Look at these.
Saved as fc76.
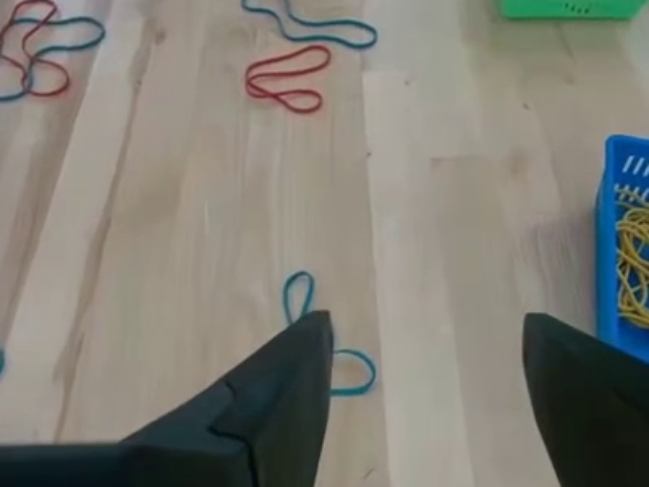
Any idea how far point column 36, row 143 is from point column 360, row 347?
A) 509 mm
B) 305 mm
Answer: B)
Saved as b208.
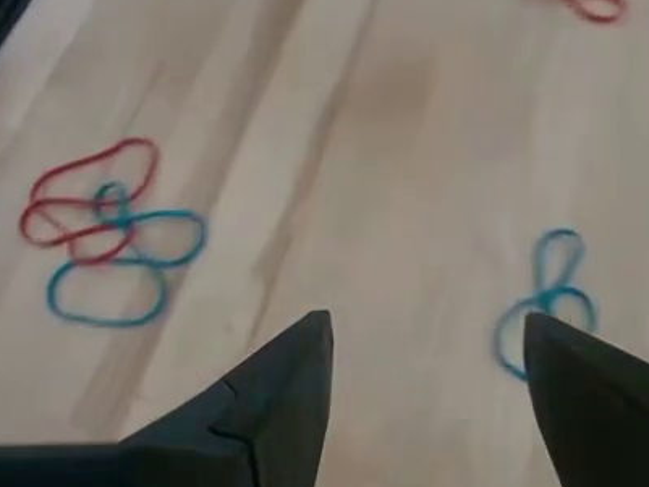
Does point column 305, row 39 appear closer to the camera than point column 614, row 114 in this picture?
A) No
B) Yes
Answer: A)
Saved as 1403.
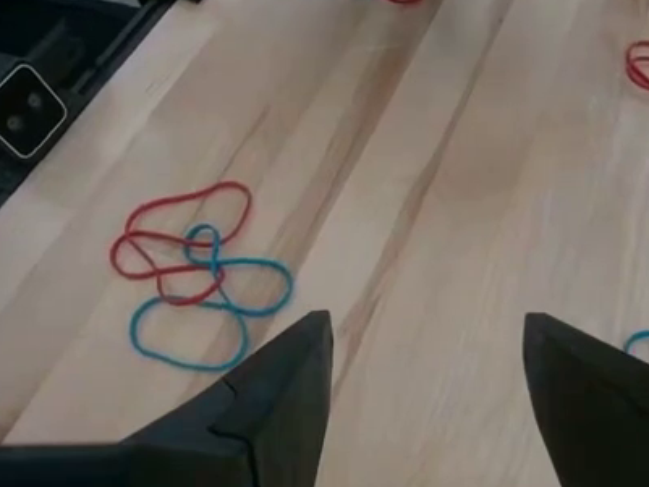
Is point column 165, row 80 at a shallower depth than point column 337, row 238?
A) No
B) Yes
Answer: A)
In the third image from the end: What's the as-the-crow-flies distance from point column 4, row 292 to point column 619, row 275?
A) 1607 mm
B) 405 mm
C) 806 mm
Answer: B)
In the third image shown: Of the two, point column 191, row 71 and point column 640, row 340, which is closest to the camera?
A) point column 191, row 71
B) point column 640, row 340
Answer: B)
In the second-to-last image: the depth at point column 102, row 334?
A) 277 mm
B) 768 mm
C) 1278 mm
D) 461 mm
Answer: A)
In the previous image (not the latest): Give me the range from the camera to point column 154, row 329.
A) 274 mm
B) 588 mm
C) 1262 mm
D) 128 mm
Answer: A)
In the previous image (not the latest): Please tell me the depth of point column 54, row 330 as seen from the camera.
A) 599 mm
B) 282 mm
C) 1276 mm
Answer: B)
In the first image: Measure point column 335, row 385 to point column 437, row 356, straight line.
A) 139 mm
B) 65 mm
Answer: B)
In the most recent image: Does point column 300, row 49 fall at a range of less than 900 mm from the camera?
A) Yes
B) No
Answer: A)
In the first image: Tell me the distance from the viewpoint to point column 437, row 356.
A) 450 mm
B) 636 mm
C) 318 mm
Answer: C)
